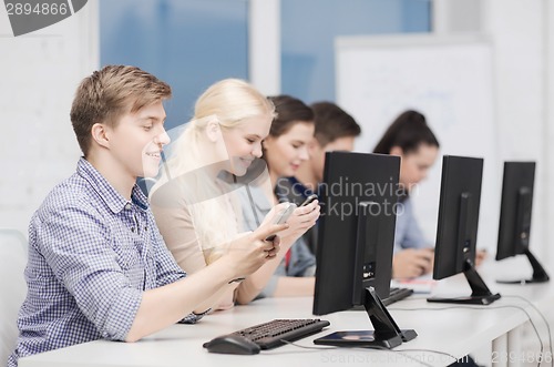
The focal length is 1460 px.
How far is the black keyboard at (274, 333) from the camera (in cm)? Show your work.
Endpoints: (203, 346), (329, 323)
Physical span ≈ 30.2 cm
Apparent span = sqrt((329 - 203)^2 + (346 - 323)^2) = 128 px
Distance from the camera = focal length * physical span / apparent span = 1460 * 30.2 / 128 = 344.5 cm
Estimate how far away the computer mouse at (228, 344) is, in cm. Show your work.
Endpoints: (203, 346), (260, 348)
Physical span ≈ 12.3 cm
Apparent span = sqrt((260 - 203)^2 + (348 - 346)^2) = 57 px
Distance from the camera = focal length * physical span / apparent span = 1460 * 12.3 / 57 = 315.1 cm
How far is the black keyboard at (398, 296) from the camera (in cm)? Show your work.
Endpoints: (382, 302), (412, 289)
Physical span ≈ 10.7 cm
Apparent span = sqrt((412 - 382)^2 + (302 - 289)^2) = 33 px
Distance from the camera = focal length * physical span / apparent span = 1460 * 10.7 / 33 = 473.4 cm
